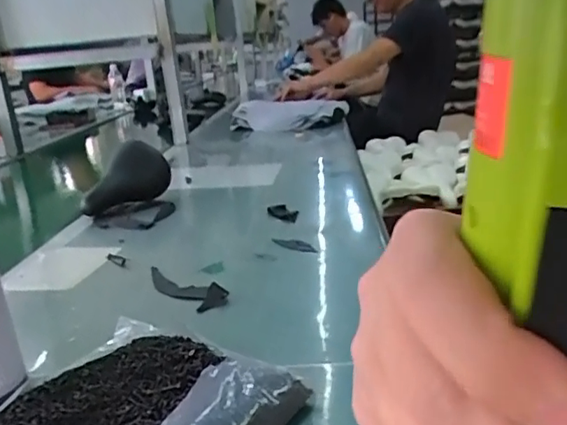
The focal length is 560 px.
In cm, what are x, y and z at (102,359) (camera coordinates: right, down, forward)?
(-15.6, 12.7, 48.0)

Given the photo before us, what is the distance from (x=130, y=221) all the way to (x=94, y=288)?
263mm

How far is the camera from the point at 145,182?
1.06 m

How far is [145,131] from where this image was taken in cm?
245.5

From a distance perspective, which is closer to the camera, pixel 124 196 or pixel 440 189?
pixel 124 196

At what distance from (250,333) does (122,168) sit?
1.669 feet

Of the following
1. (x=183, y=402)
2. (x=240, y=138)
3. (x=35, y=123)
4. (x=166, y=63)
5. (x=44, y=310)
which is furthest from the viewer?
(x=35, y=123)

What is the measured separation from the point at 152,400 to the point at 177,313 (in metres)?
0.20

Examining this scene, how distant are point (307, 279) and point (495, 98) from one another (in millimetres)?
615

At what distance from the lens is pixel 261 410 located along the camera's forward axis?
1.337 ft

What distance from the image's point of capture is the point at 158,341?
0.50 m

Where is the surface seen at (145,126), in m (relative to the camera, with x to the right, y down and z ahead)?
(-0.601, -0.372, 2.409)

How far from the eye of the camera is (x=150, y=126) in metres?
2.42

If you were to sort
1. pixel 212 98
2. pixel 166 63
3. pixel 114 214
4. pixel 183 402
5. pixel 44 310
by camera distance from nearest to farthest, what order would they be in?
pixel 183 402 < pixel 44 310 < pixel 114 214 < pixel 166 63 < pixel 212 98

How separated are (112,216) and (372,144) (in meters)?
1.38

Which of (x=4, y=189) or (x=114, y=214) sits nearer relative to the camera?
(x=114, y=214)

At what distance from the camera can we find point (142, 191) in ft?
3.48

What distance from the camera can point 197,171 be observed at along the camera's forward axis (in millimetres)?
1476

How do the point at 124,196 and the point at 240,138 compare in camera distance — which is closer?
the point at 124,196

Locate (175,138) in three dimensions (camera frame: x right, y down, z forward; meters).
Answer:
(-0.317, -0.219, 1.633)

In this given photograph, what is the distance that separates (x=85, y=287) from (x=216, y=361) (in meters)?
0.32

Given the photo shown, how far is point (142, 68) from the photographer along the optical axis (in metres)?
2.73

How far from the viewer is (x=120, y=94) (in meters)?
2.69
